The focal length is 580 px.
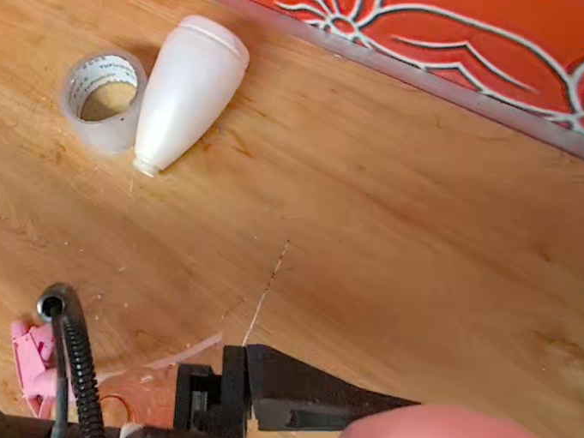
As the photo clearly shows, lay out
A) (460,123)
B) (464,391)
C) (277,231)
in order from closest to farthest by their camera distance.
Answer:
(464,391)
(277,231)
(460,123)

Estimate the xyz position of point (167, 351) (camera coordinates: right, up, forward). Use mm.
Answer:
(-111, -104, 495)

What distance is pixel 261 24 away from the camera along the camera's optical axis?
62.5 centimetres

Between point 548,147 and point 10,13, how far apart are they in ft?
1.94

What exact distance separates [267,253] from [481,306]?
167 millimetres

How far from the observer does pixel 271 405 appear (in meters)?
0.23

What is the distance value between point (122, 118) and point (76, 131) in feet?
0.19

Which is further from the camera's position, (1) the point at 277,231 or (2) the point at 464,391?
(1) the point at 277,231

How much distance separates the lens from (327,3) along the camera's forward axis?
60.6 centimetres

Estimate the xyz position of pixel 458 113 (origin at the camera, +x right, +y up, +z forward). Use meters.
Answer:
(0.140, 0.093, 0.577)

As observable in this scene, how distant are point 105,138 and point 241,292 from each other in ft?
0.63

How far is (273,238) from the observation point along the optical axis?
0.53 m

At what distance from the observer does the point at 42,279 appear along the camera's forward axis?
0.52m

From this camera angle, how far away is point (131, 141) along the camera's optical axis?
1.833 ft

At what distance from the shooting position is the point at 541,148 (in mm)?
564

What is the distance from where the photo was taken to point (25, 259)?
0.52 metres

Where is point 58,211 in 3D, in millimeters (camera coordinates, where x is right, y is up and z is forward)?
(-235, 6, 543)

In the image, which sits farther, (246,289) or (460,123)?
(460,123)

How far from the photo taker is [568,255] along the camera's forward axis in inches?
20.79

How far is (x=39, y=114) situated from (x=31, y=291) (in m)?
0.19

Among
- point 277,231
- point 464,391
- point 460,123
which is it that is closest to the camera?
point 464,391

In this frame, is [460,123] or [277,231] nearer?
[277,231]

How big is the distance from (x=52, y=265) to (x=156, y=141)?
150 millimetres
